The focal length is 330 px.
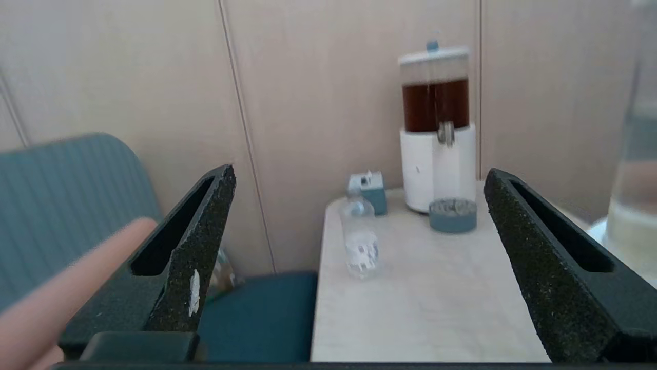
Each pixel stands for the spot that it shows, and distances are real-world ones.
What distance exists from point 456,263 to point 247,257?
0.870 meters

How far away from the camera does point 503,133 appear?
113.9 cm

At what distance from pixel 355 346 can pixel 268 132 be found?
828mm

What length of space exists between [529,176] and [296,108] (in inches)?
33.92

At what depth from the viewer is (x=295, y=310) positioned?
109.2 cm

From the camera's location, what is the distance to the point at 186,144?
1186 mm

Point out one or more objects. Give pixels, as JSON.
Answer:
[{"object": "small clear bottle", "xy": [359, 241]}]

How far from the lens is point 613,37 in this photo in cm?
104.5

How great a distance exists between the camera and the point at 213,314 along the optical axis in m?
1.127

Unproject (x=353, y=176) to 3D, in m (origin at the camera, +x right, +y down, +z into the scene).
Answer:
(0.093, -0.046, 1.133)

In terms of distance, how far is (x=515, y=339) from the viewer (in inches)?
19.45

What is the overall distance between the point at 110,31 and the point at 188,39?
0.803 feet

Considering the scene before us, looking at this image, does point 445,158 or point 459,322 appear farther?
point 445,158

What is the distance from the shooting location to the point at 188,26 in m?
1.070

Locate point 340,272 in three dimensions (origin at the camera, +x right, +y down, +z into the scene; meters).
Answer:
(0.030, 0.180, 0.731)

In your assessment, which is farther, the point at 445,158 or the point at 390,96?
the point at 390,96

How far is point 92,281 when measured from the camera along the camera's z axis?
2.635 feet

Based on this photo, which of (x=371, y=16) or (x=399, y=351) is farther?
(x=371, y=16)
